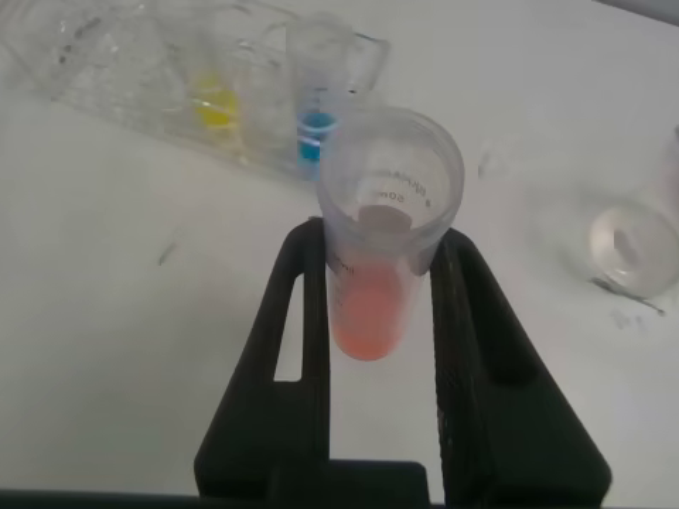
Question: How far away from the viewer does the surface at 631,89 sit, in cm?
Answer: That's 36.4 centimeters.

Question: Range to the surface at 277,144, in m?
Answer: About 0.334 meters.

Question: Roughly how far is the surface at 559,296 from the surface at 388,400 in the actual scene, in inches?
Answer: Roughly 5.3 inches.

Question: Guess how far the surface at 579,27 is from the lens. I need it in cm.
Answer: The camera is 38.3 centimeters from the surface at 579,27.

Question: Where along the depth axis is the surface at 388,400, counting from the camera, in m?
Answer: Its depth is about 0.283 meters.

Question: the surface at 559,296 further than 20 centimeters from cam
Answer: yes

